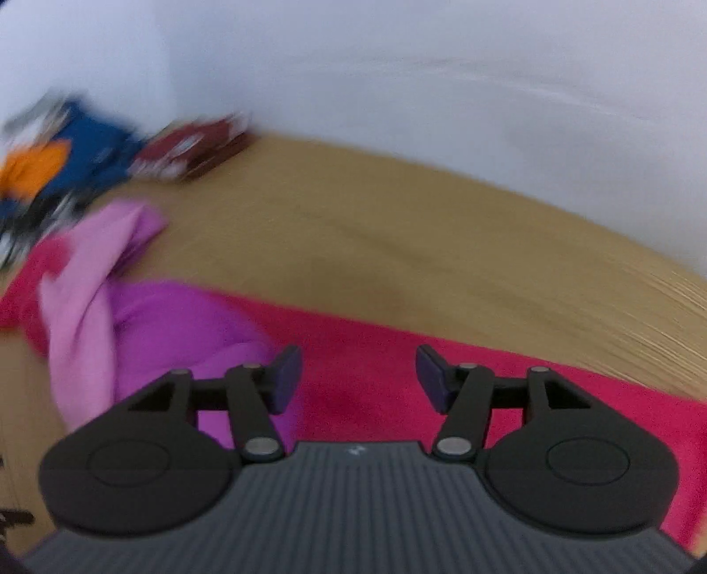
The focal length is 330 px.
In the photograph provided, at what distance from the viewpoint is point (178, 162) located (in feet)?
1.716

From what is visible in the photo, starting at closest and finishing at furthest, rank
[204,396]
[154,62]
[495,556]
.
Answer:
[495,556] → [204,396] → [154,62]

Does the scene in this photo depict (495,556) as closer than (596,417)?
Yes

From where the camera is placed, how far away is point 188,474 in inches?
1.96

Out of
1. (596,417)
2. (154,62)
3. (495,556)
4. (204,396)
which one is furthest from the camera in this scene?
(154,62)

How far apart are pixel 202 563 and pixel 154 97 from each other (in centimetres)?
131.2

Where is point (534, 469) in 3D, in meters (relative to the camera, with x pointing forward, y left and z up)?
(0.051, -0.033, -0.032)

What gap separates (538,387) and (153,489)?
0.099 m

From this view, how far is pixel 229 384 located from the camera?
0.089 metres

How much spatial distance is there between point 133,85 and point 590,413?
132.9 centimetres

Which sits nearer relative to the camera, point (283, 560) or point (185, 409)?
point (283, 560)

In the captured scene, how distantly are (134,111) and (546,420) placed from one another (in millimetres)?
1309

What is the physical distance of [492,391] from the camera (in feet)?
0.287

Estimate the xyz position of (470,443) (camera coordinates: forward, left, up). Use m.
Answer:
(0.062, -0.023, -0.029)

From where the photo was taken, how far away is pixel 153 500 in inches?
1.64

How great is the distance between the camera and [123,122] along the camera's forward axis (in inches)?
30.68

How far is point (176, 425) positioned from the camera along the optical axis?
6.3 cm

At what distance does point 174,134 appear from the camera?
23.38 inches

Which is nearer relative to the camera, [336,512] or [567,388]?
[336,512]

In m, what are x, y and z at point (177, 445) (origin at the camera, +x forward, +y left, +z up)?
(0.056, 0.038, -0.030)

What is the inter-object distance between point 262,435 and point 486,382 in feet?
0.216

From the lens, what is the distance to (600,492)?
0.041m
